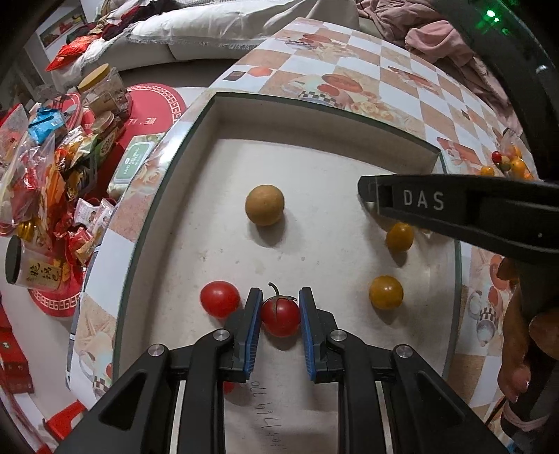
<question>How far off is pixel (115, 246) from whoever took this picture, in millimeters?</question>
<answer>141 millimeters</answer>
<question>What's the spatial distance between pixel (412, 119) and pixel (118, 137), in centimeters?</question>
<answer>64.0 centimeters</answer>
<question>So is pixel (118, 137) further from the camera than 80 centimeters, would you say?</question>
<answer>No</answer>
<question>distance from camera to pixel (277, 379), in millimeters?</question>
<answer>116 millimeters</answer>
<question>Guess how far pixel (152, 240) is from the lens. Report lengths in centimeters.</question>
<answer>12.1 centimeters</answer>
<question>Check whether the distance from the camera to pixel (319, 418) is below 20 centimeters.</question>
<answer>Yes</answer>
